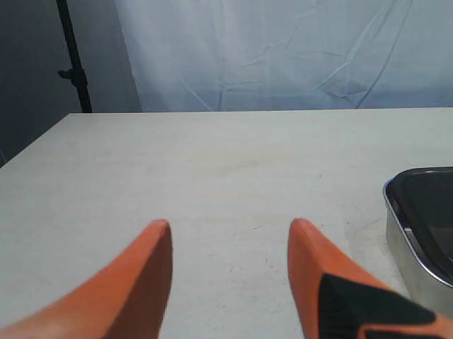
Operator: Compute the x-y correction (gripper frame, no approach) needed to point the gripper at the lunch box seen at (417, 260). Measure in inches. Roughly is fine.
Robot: 6 inches to the right; 4 inches down.
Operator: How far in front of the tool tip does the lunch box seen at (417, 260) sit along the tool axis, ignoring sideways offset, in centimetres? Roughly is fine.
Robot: 12 centimetres.
